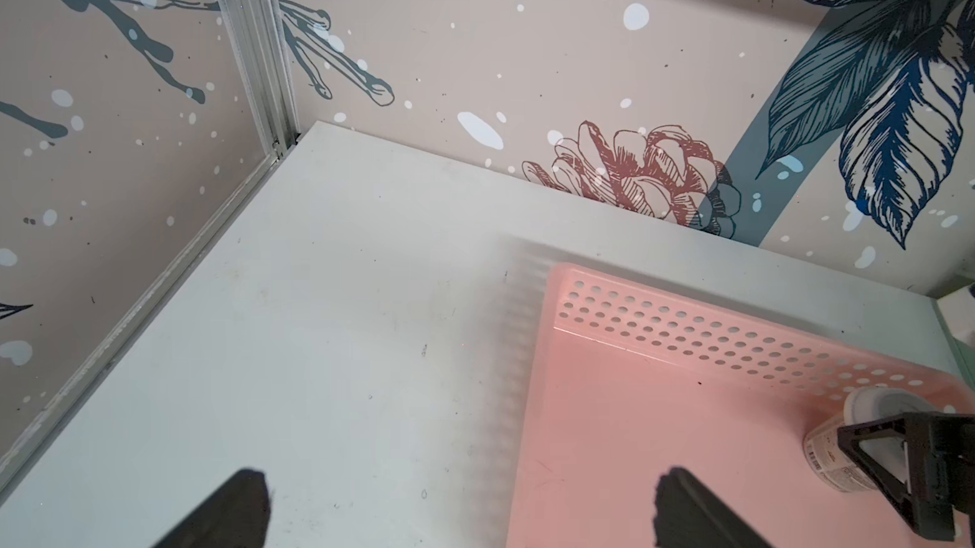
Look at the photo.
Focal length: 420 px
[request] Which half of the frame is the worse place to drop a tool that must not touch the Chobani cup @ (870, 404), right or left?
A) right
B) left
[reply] A
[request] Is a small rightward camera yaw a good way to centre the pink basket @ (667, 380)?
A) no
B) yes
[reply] B
